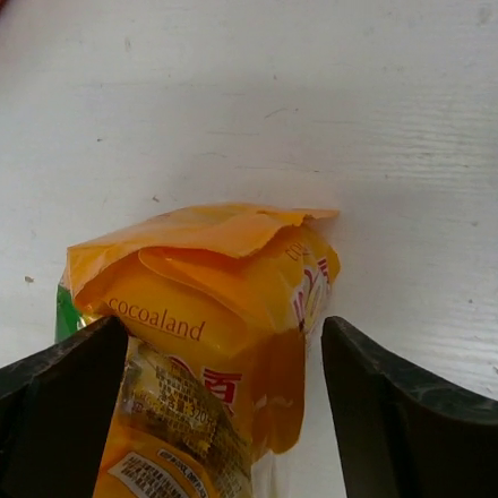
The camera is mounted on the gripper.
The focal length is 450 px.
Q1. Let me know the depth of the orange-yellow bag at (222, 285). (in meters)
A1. 0.131 meters

